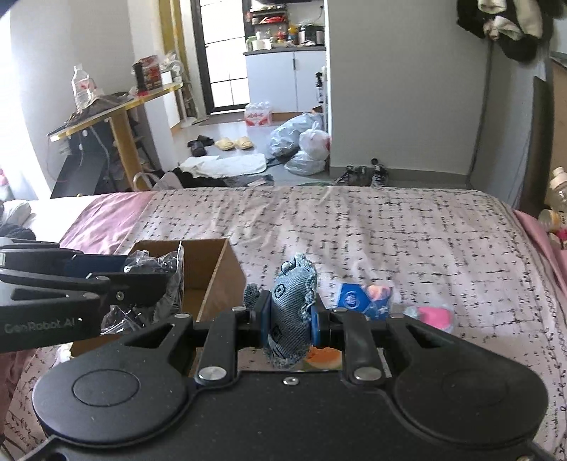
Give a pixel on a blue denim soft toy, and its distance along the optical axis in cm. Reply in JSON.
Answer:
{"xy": [292, 309], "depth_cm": 12.4}

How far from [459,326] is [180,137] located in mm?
2823

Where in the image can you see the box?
(213,270)

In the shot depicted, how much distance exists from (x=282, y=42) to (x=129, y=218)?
2608 mm

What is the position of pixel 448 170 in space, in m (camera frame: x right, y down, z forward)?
(1.007, -0.405, 1.440)

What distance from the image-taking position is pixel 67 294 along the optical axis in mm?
82

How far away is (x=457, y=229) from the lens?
1.452 ft

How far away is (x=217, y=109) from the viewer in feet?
10.026

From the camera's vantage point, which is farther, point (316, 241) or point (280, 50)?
point (280, 50)

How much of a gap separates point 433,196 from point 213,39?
321.3cm

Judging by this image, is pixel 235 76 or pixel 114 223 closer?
pixel 114 223

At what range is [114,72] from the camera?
1.169 m

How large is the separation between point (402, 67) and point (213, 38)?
2487mm

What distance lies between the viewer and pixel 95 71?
1.133 m

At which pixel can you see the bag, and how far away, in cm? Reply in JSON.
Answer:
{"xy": [172, 287], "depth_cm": 15.9}

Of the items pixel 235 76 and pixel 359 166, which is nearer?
pixel 359 166

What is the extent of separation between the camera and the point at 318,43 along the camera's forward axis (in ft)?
7.003

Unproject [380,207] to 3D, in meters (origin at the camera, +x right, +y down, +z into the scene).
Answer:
(0.187, -0.054, 0.526)

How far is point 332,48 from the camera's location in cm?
111.3

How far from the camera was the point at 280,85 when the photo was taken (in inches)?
92.22
